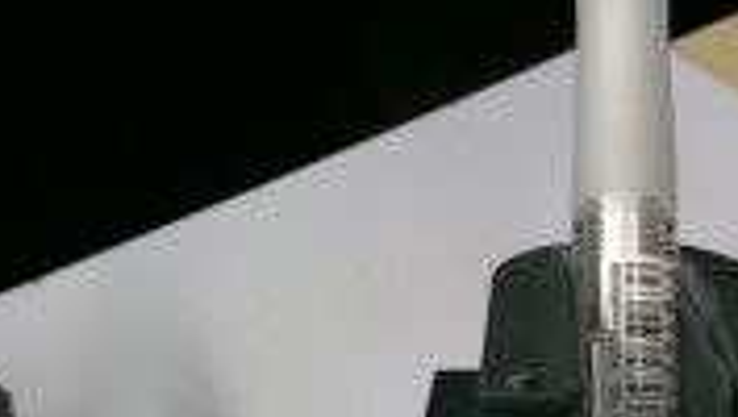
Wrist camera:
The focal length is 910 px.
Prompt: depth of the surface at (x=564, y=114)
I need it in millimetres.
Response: It's roughly 502 millimetres from the lens.

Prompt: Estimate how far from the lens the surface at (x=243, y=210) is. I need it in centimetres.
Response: 52.7 centimetres, roughly.

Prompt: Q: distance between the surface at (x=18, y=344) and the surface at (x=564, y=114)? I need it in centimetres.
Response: The distance is about 30.9 centimetres.

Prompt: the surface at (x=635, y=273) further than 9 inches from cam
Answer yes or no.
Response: no

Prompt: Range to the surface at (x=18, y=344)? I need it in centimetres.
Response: About 49.0 centimetres from the camera.

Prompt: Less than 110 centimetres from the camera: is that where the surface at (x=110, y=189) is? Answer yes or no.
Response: yes

